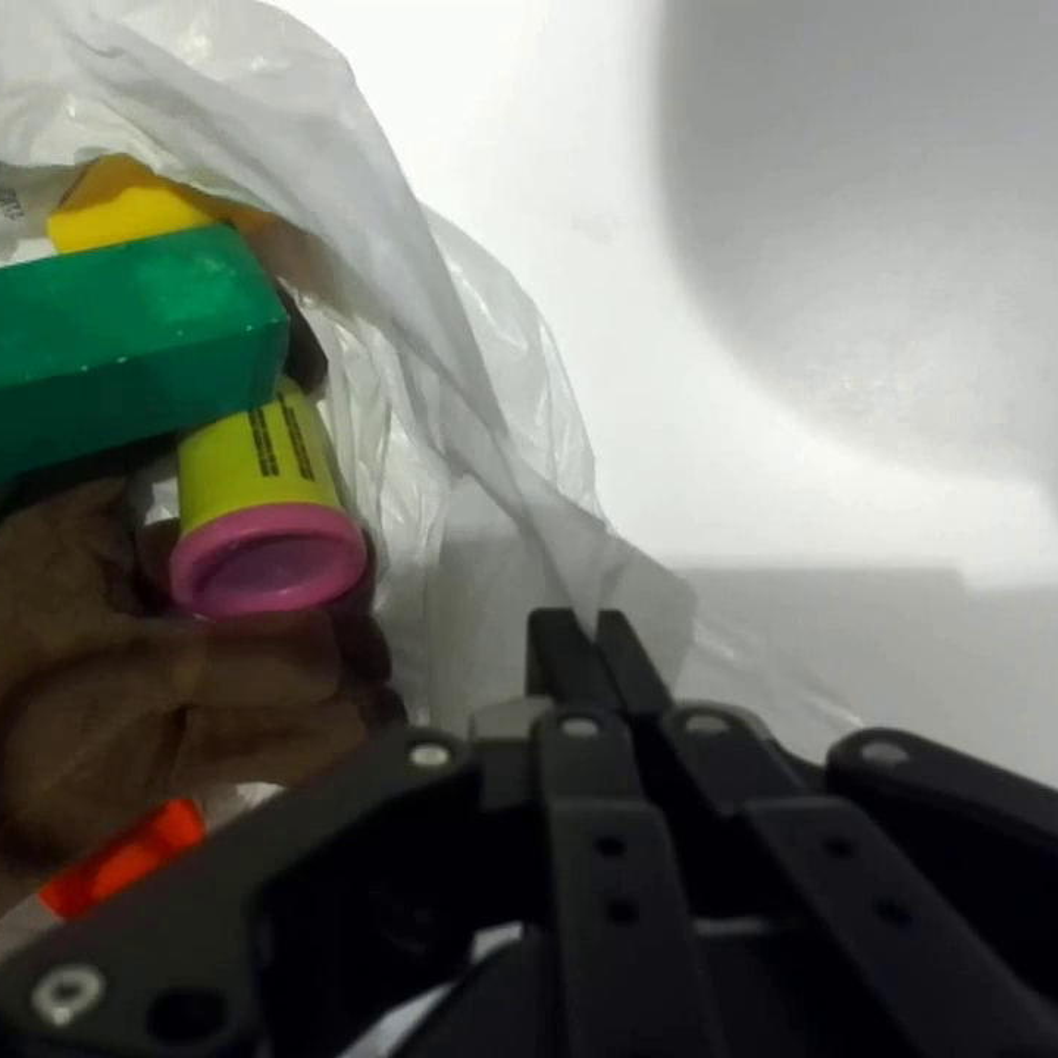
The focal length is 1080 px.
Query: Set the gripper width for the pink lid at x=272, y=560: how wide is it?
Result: Side to side, the width of the pink lid at x=272, y=560 is about 49 mm.
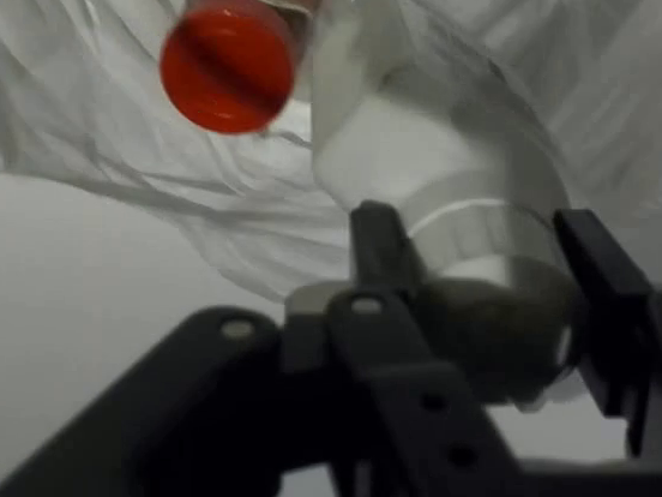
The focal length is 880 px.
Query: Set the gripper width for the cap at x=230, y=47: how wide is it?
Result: Side to side, the width of the cap at x=230, y=47 is about 42 mm.
